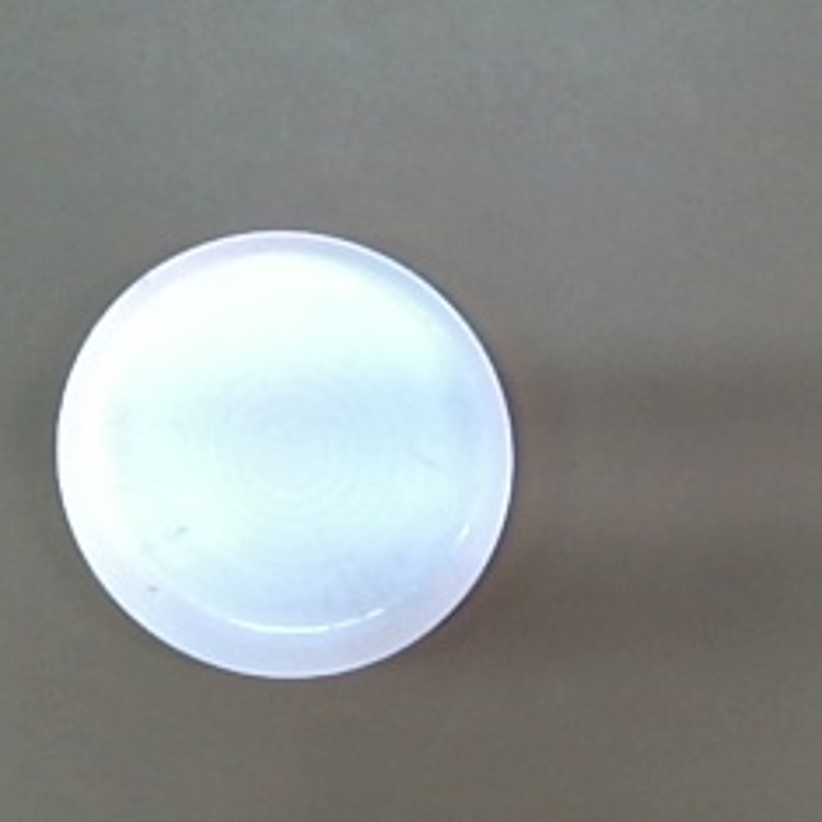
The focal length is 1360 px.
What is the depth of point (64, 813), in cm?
58.8
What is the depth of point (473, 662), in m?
0.58
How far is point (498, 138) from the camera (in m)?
0.54
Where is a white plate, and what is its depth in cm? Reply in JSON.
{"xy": [285, 445], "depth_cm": 55.7}
